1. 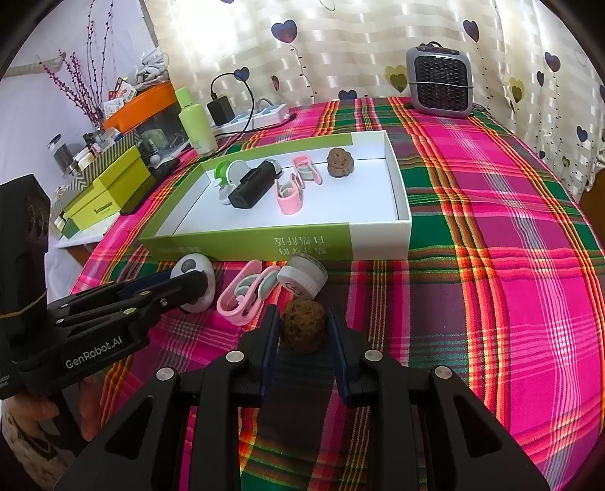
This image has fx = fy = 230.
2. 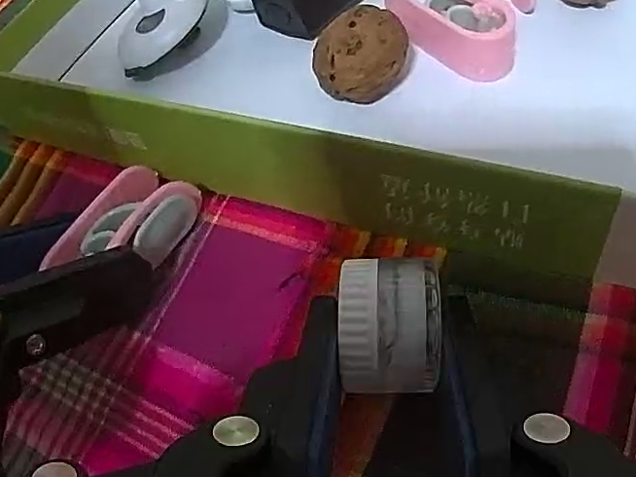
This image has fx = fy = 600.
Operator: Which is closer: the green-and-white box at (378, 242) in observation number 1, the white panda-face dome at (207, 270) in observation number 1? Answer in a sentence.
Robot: The nearer one is the green-and-white box.
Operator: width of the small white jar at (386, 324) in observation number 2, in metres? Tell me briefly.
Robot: Roughly 0.019 m.
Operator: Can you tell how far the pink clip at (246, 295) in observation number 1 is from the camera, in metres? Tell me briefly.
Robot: 0.141 m, roughly.
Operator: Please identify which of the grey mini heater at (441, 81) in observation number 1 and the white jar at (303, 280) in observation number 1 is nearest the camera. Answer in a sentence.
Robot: The white jar is closer to the camera.
